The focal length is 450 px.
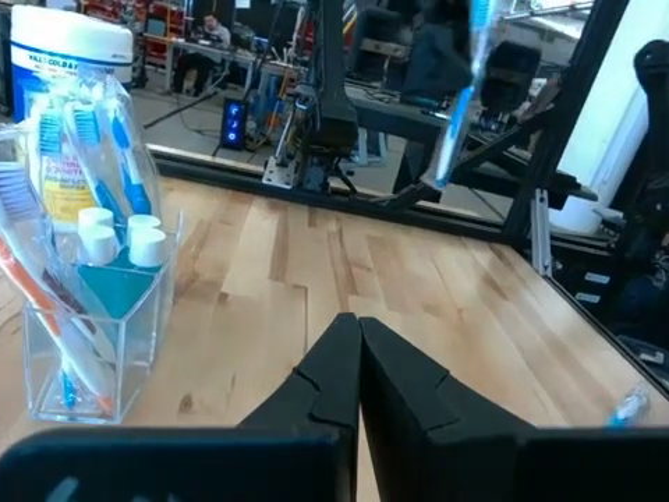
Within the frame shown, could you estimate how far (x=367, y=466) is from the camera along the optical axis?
226 mm

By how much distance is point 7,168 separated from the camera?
0.121 metres

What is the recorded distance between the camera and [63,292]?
160 mm

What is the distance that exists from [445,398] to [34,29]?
0.992ft

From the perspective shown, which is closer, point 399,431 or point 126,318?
point 399,431

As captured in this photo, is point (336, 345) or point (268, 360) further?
point (268, 360)

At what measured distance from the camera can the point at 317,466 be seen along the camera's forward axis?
0.115 feet

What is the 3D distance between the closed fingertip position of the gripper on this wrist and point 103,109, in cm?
15.5

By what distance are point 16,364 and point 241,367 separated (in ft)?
0.382

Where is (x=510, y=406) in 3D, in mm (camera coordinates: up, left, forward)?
(-100, -113, 293)

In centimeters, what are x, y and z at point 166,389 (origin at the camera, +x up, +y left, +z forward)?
(-7.4, 8.9, 23.5)

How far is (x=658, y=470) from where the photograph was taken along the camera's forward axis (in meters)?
0.036

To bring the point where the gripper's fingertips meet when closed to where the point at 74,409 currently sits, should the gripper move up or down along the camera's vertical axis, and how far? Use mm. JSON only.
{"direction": "down", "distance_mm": 53}

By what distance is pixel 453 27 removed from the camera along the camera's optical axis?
0.355 m

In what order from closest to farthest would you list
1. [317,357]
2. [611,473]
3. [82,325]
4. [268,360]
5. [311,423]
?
1. [611,473]
2. [311,423]
3. [317,357]
4. [82,325]
5. [268,360]

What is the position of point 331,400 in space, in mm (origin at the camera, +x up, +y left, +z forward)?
(-22, 1, 65)

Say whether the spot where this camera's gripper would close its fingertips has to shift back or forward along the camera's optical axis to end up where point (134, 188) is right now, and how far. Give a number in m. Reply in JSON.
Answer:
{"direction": "forward", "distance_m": 0.111}

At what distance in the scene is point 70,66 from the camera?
259mm

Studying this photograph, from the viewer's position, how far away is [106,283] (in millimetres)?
198

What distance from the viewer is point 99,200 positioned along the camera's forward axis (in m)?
0.211

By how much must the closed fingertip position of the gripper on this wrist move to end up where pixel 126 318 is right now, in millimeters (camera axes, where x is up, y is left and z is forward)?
(-8, 93, 75)

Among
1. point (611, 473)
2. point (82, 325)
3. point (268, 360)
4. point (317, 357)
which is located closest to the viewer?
point (611, 473)

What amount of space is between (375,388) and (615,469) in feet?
0.166

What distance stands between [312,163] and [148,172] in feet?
0.877
